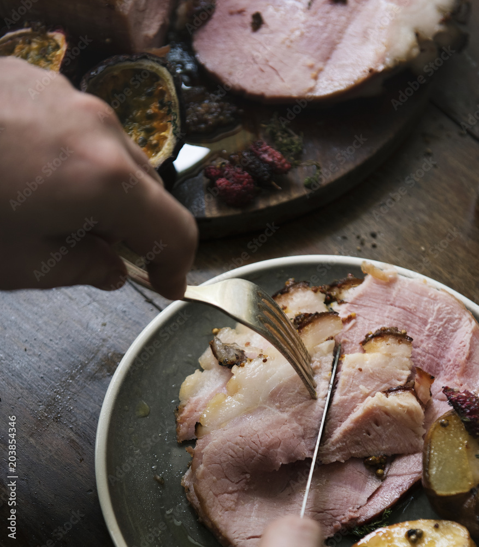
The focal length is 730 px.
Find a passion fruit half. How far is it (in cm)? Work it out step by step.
Pixel: (142, 101)
Edge pixels: (111, 57), (178, 151)
Span in the image = √((178 − 111)² + (151 − 57)²) = 115 px
Actual span ≈ 7.4 cm
Distance from the camera = focal length × actual span / span in the image = 730 × 7.4 / 115 = 47.0 cm
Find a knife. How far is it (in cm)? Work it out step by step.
Pixel: (321, 427)
Edge pixels: (302, 517), (339, 343)
Span in the image = √((339 − 302)² + (517 − 343)²) = 178 px
Actual span ≈ 9.0 cm
Distance from the camera = focal length × actual span / span in the image = 730 × 9.0 / 178 = 36.9 cm
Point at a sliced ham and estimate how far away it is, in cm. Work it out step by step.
Pixel: (368, 376)
Edge pixels: (324, 436), (407, 337)
Span in the image = √((407 − 324)² + (436 − 337)²) = 129 px
Actual span ≈ 6.6 cm
Distance from the camera = focal length × actual span / span in the image = 730 × 6.6 / 129 = 37.3 cm
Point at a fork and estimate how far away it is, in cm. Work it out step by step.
Pixel: (249, 316)
Edge pixels: (122, 257), (310, 359)
Span in the image = √((310 − 122)² + (359 − 257)²) = 214 px
Actual span ≈ 10.2 cm
Distance from the camera = focal length × actual span / span in the image = 730 × 10.2 / 214 = 34.8 cm
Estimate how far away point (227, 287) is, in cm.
35.4
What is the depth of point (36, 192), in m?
0.27
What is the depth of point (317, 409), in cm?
37.0
